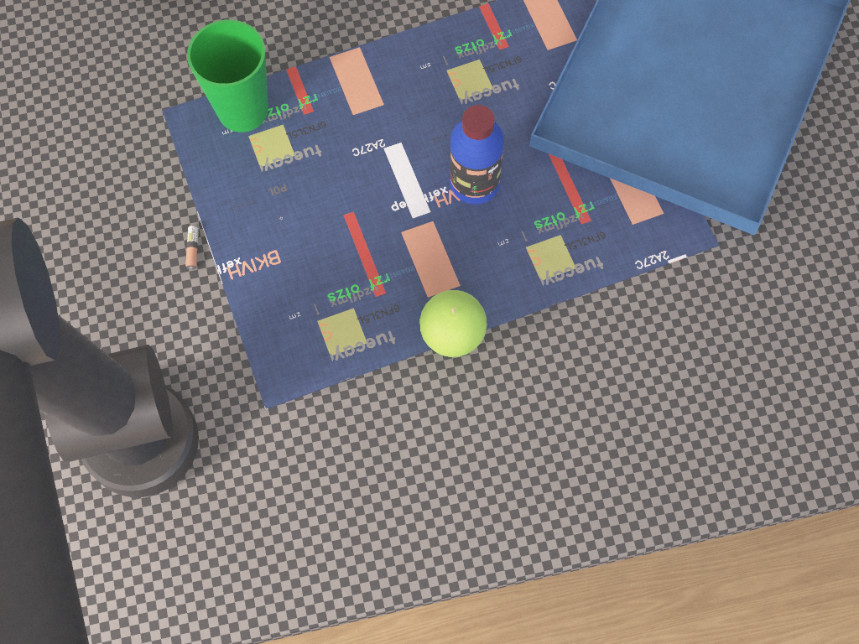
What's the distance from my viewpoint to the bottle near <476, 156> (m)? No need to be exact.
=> 1.2 metres.
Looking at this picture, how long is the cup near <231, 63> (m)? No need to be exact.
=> 0.1 metres.
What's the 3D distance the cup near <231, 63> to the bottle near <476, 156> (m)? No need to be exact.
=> 0.3 metres.
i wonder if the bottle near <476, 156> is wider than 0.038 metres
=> Yes.
